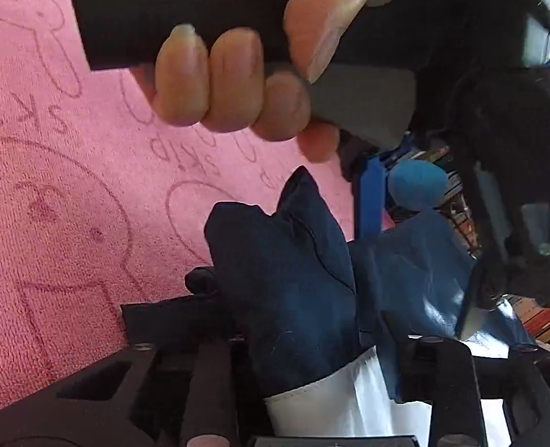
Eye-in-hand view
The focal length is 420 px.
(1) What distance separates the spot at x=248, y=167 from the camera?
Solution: 28.2 cm or so.
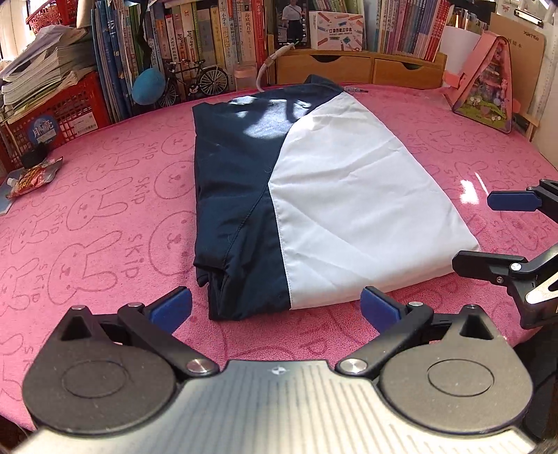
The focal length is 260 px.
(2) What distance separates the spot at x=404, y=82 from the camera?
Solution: 54.2 cm or so.
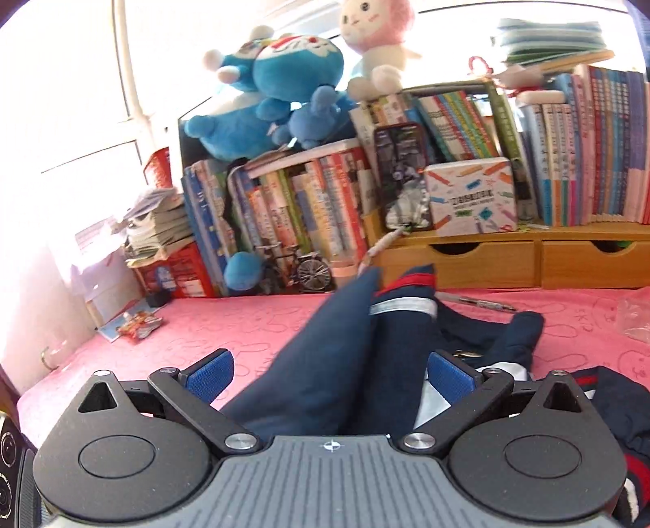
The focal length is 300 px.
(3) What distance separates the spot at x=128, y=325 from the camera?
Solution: 59.4 cm or so.
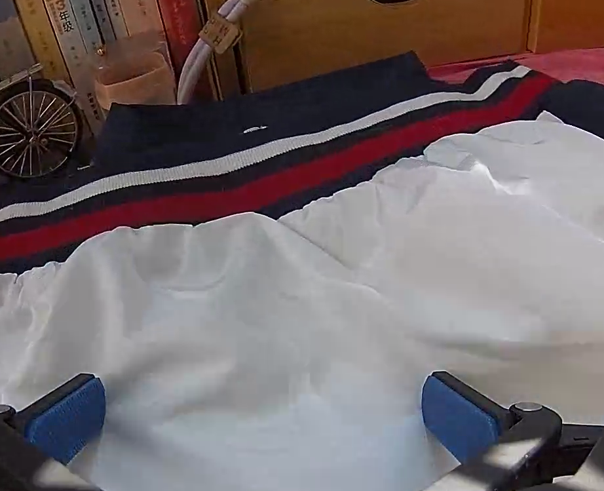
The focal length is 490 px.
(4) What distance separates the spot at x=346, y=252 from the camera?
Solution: 17.6 cm or so.
